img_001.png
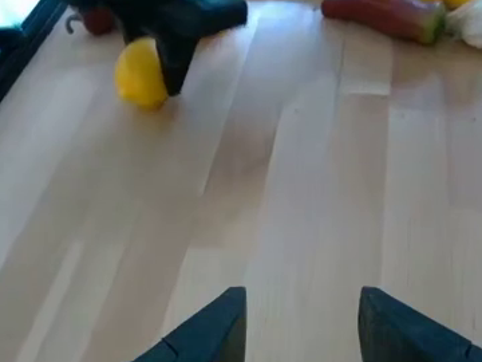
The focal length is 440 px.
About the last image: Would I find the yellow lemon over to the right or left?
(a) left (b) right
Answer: a
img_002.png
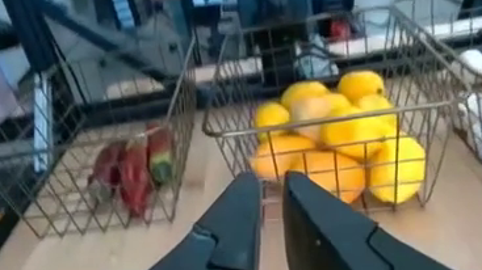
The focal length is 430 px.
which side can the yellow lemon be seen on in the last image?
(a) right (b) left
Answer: a
